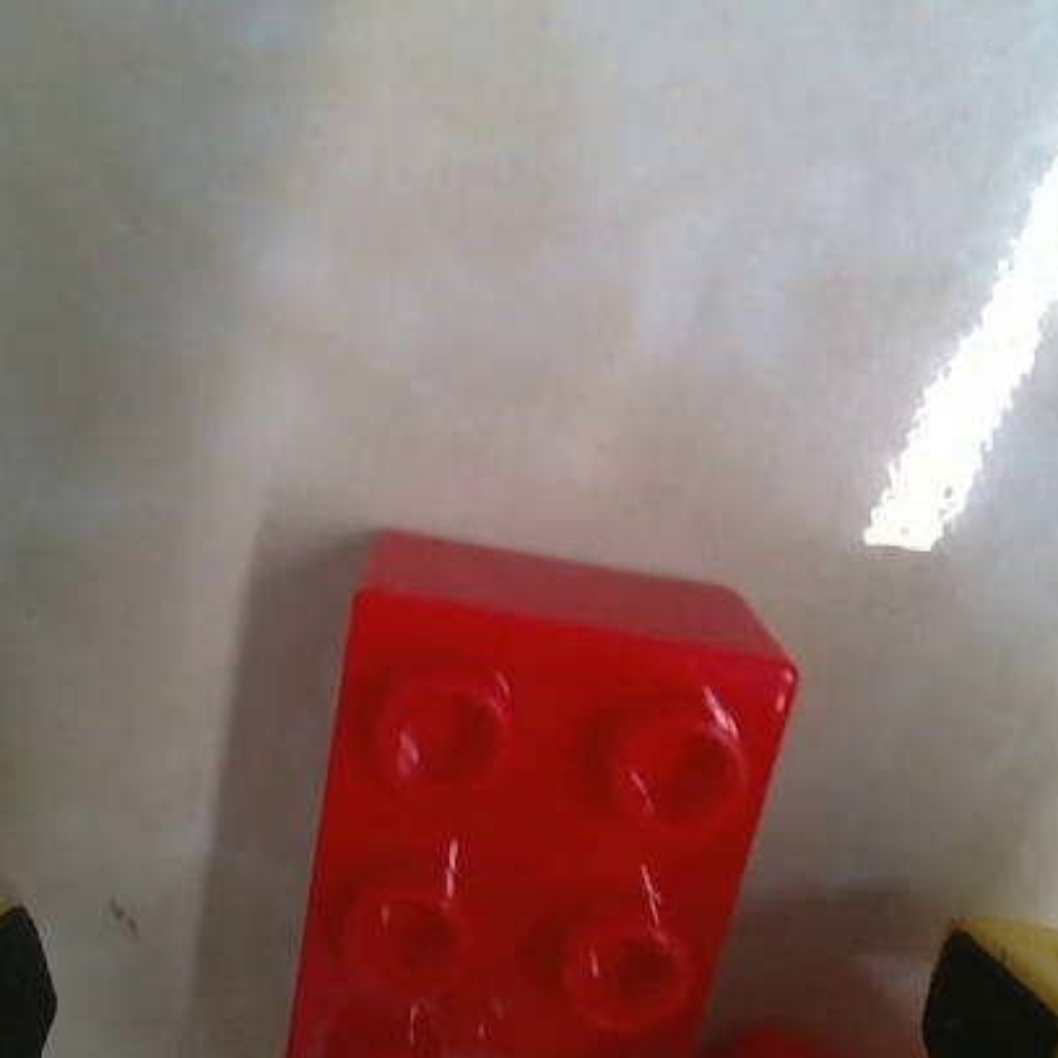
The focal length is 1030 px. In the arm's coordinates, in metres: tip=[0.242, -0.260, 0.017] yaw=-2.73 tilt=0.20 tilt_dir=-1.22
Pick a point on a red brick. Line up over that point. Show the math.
Red brick: pixel (534, 843)
Spot straight below the gripper: (485, 964)
Gap right in the image ≈ 0.004 m
Gap up in the image ≈ 0.019 m
Image right, in the arm's axes = (cos(yaw), sin(yaw)) = (cos(-2.73), sin(-2.73)) = (-0.916, -0.400)
Image up, in the arm's axes = (-sin(yaw), cos(yaw)) = (0.400, -0.916)
Move = gap right × image right + gap up × image up = 0.004 × (-0.916, -0.400) + 0.019 × (0.400, -0.916) = (0.004, -0.019) m
Target = tip + move = (0.242, -0.260) + (0.004, -0.019) = (0.246, -0.279) m
Length of the move = √(0.004² + (-0.019)²) = 0.019 m
Lined up before moving (within 0.02 m)? 0.019 < 0.02, so yes
